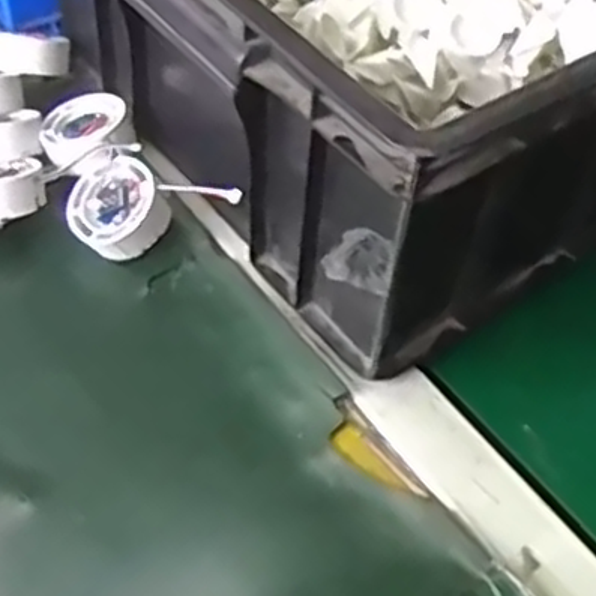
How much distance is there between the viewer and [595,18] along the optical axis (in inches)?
18.41

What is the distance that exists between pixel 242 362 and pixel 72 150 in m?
0.17

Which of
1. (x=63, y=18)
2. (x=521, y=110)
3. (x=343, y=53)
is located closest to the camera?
(x=521, y=110)

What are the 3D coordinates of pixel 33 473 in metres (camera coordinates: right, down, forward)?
(-0.124, 0.081, 0.456)

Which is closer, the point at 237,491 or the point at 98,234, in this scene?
the point at 237,491

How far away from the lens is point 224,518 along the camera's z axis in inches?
17.72

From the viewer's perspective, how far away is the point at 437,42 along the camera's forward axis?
471 millimetres

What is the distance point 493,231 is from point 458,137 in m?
0.11

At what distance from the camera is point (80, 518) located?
44.4 centimetres

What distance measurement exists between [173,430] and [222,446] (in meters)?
0.03

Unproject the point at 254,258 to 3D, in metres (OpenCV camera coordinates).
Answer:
(-0.025, -0.023, 0.538)

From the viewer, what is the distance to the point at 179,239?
1.831 feet

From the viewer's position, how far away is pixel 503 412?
50.3cm

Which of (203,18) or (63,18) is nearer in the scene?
(203,18)

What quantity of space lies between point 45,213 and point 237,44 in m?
0.19

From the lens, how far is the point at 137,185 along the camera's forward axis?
21.04 inches

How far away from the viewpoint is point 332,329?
510 millimetres

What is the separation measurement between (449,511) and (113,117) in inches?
11.89

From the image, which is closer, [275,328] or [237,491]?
[237,491]

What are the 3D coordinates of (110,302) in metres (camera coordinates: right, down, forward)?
(-0.103, 0.002, 0.523)

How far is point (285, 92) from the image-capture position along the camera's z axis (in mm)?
429

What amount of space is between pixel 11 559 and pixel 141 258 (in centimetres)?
18.2

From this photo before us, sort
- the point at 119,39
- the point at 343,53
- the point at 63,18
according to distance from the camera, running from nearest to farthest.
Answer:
the point at 343,53 → the point at 119,39 → the point at 63,18
